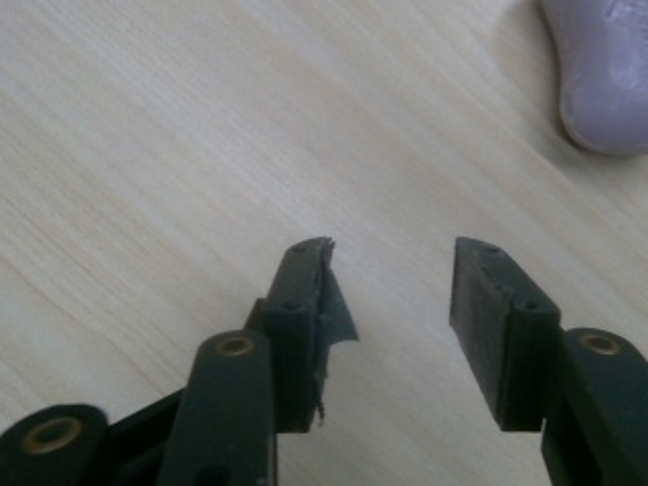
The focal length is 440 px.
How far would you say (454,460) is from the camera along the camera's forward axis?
13.7 centimetres

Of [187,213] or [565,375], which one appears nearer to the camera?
[565,375]

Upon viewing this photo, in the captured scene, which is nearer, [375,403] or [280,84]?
[375,403]

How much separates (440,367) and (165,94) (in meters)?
0.132

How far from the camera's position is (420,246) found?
152 millimetres

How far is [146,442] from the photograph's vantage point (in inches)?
2.57

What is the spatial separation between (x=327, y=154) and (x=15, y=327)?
0.360 ft

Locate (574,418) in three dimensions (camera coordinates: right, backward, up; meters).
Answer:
(0.037, -0.063, -0.026)

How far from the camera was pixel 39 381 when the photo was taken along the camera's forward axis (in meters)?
0.131

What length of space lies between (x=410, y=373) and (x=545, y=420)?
0.072m

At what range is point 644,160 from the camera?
17.1 centimetres

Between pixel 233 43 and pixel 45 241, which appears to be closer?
pixel 45 241

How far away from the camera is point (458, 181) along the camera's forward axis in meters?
0.160

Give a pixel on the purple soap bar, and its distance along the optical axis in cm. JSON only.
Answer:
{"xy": [622, 77], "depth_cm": 14.4}

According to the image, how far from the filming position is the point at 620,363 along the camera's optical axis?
0.062 m

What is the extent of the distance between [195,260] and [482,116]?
0.119m

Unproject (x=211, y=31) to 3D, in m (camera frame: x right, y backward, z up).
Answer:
(-0.041, -0.163, 0.078)

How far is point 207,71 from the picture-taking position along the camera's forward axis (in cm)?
16.0
